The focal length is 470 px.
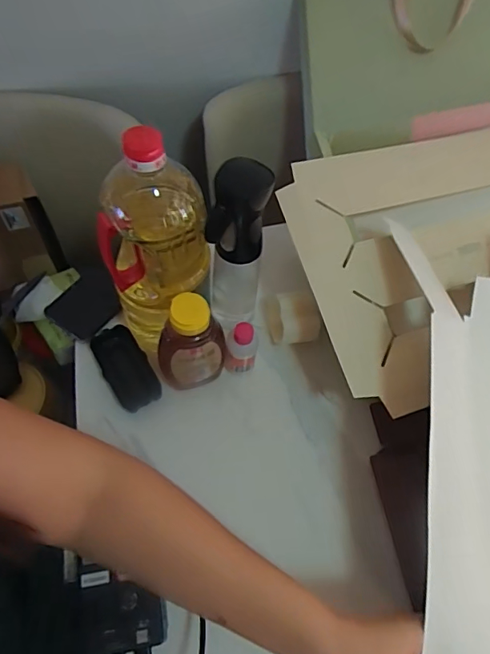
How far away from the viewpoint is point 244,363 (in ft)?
1.869

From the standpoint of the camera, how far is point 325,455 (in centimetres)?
55.9

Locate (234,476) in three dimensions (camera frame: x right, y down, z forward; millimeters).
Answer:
(-12, 172, 545)

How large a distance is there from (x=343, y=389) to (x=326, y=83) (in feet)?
1.703

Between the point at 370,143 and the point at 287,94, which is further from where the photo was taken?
the point at 287,94

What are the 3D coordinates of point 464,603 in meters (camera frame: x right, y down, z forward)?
(0.218, 0.273, 0.469)

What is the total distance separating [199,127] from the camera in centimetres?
77.6

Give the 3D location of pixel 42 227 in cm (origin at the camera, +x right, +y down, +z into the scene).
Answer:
(-31.3, -15.4, 73.1)

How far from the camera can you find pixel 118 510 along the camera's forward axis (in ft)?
1.221

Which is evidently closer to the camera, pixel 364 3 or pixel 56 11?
pixel 56 11

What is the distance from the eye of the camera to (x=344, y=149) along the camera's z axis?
610 millimetres

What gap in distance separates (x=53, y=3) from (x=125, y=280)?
0.332m

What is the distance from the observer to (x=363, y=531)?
513 millimetres

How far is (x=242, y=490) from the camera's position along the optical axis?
0.537m

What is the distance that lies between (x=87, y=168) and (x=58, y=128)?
0.070 meters

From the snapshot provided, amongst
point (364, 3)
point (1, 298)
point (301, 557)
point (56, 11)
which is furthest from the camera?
point (1, 298)

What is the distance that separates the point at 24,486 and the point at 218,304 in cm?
35.6

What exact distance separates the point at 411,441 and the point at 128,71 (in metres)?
0.628

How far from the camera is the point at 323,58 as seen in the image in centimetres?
74.1

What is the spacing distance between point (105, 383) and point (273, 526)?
0.859ft

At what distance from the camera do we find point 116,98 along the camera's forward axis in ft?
2.479

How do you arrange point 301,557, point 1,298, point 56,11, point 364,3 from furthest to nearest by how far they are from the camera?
point 1,298, point 364,3, point 56,11, point 301,557
